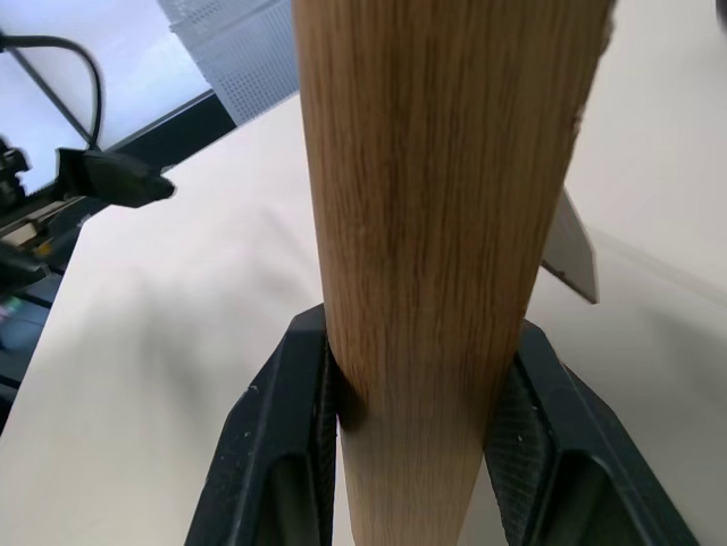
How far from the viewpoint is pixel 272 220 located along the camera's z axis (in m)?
0.344

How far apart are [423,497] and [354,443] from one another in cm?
2.2

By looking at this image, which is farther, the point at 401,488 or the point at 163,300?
the point at 163,300

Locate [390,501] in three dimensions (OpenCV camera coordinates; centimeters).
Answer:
(0.7, 4.6, 8.9)

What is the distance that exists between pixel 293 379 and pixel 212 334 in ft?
0.727

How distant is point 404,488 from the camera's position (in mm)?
85

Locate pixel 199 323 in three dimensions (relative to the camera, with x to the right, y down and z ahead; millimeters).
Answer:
(-101, 33, 286)

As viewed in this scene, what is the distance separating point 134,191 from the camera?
0.228 meters

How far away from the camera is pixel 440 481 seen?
0.275 feet

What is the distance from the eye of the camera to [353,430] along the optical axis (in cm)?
7.6

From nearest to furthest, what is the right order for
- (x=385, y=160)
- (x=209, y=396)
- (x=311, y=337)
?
(x=385, y=160)
(x=311, y=337)
(x=209, y=396)

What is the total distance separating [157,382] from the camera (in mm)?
260

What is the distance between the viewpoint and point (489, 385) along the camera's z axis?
0.068 m

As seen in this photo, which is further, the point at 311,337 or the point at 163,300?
the point at 163,300

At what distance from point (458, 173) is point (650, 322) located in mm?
140

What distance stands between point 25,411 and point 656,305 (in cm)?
37.5

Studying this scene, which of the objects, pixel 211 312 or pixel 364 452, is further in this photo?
pixel 211 312

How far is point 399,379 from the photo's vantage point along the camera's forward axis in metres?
0.065

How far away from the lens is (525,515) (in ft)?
0.208

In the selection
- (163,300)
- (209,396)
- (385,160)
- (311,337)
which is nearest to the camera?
(385,160)

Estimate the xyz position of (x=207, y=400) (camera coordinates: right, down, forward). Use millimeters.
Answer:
(-77, 66, 231)

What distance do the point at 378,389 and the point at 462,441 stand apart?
0.068 ft

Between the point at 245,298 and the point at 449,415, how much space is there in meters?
0.229
